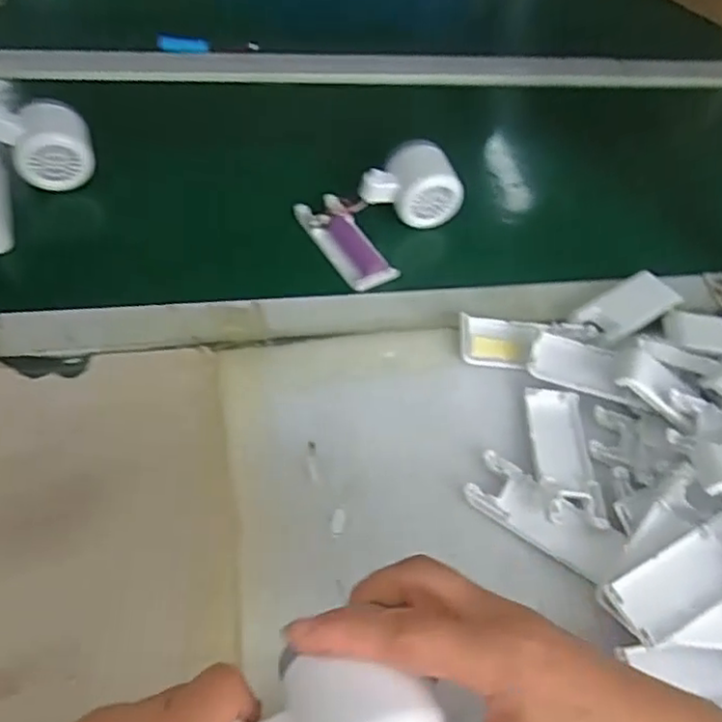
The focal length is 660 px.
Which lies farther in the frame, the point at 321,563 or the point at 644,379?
the point at 644,379

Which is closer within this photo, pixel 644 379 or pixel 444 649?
pixel 444 649

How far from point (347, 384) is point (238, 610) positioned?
16.8 centimetres

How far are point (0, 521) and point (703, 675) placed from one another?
427 millimetres

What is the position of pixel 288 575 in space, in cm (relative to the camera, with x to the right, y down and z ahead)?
(-4.3, 12.8, 39.1)

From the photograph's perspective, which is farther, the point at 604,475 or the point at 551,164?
the point at 551,164

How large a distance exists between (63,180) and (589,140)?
2.524 feet

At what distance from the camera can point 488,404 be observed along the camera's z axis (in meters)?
0.466

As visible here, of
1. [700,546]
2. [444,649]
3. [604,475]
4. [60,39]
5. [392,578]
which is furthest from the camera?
[60,39]

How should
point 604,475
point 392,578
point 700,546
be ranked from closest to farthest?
point 392,578
point 700,546
point 604,475

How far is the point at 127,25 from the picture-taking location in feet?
3.225

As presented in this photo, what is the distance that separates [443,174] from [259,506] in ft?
1.036

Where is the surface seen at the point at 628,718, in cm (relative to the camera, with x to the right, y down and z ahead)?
(9.2, 12.3, 22.6)

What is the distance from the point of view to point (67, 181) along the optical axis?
1.817 feet

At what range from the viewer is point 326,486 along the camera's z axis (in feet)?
1.400

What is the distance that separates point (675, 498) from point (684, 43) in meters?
0.843

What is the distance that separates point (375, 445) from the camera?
44.9cm

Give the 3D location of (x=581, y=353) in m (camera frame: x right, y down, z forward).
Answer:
(0.161, -0.005, 0.480)

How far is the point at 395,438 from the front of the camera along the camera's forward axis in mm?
453

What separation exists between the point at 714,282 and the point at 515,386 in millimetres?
237

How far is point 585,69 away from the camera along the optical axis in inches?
31.35

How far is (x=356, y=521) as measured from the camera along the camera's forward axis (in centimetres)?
41.8

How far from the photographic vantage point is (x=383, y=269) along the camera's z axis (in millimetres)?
533
